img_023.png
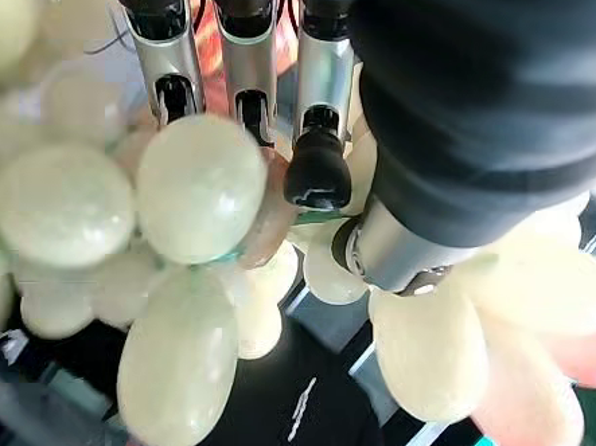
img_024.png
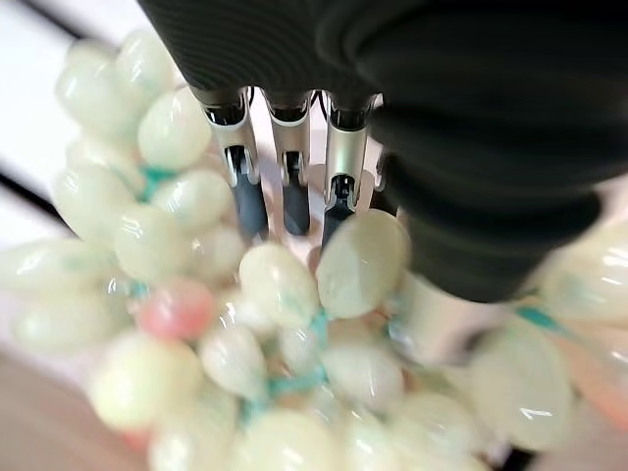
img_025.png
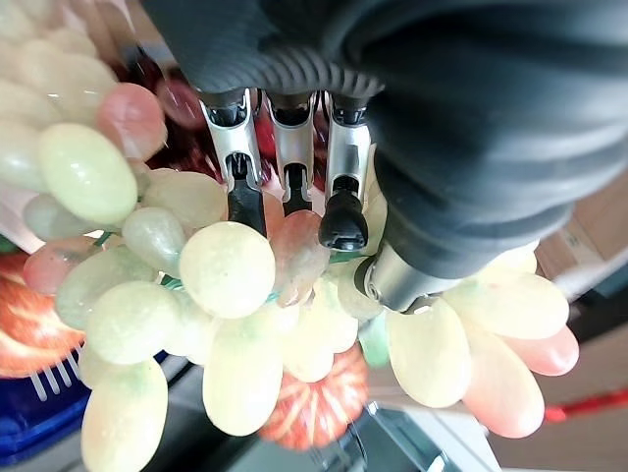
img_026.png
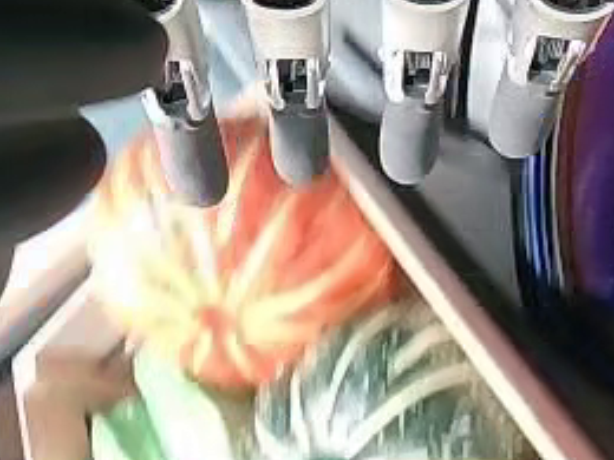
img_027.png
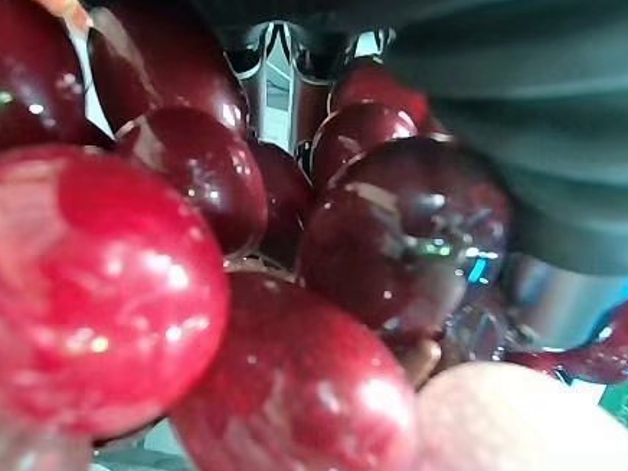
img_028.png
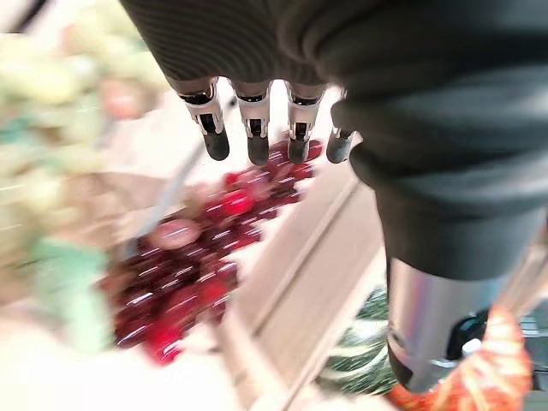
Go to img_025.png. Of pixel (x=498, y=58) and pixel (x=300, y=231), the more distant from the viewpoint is pixel (x=300, y=231).
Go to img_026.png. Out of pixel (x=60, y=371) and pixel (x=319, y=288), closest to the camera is pixel (x=319, y=288).
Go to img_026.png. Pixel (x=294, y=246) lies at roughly 437 mm from the camera.
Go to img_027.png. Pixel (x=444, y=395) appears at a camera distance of 71 mm.
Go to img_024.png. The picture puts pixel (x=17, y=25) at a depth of 151 mm.
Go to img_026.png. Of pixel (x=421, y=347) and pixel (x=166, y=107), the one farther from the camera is pixel (x=421, y=347).
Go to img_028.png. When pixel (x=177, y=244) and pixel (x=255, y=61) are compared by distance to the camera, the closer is pixel (x=255, y=61).
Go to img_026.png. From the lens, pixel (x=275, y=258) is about 440 mm away.
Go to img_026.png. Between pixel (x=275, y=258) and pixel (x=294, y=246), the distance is 13 mm.
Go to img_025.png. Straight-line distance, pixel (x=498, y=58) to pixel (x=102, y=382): 131 mm.
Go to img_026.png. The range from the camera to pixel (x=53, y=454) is 578 mm.
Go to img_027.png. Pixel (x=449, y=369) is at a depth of 75 mm.
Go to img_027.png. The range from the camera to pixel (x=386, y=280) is 72 mm.
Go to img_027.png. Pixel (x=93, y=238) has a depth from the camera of 49 mm.
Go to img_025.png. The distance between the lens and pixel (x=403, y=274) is 81 mm.
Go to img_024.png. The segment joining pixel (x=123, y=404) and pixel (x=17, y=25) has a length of 195 mm.
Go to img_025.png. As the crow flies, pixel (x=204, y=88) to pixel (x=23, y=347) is 417 mm.
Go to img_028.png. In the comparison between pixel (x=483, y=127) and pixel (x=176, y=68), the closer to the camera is pixel (x=483, y=127).
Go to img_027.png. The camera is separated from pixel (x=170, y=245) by 57 mm.
